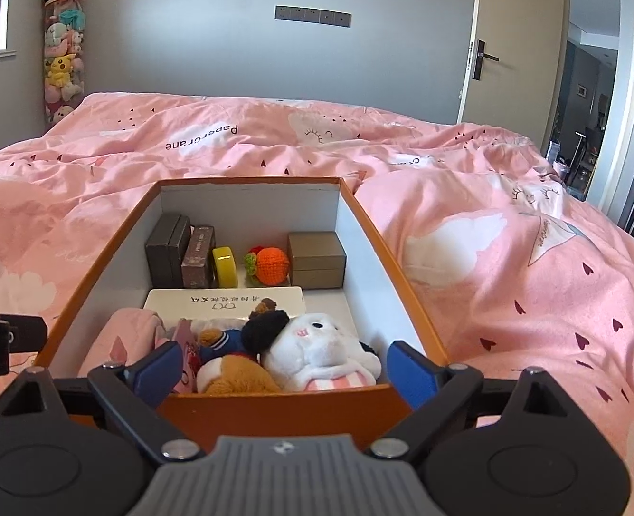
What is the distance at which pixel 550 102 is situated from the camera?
1.961 meters

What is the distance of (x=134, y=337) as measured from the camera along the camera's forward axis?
212mm

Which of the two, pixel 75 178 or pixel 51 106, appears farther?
pixel 51 106

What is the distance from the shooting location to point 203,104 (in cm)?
82.5

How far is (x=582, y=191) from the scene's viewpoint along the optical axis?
328.4cm

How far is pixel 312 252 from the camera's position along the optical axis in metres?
0.397

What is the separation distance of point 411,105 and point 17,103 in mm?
2349

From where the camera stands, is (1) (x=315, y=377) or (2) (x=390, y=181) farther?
(2) (x=390, y=181)

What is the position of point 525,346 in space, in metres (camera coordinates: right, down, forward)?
(0.169, 0.070, 0.244)

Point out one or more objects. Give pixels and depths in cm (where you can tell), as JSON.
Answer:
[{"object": "yellow ring", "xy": [225, 266]}, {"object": "white card", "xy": [225, 305], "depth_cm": 32.9}, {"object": "tan box", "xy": [315, 259], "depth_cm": 39.1}, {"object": "door", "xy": [510, 36], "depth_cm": 168.9}, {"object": "orange crocheted fruit", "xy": [271, 265], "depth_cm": 39.4}, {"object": "bear plush", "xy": [225, 340], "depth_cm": 23.4}]

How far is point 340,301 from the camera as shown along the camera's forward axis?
392mm

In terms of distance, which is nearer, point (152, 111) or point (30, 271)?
point (30, 271)

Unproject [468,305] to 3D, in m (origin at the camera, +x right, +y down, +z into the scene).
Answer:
(0.137, 0.042, 0.299)

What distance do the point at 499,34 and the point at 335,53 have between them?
1079 mm

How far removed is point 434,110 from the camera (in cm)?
200.9

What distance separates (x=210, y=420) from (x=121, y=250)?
0.612 ft

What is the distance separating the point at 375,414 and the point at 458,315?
0.535 feet

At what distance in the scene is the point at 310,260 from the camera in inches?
15.38
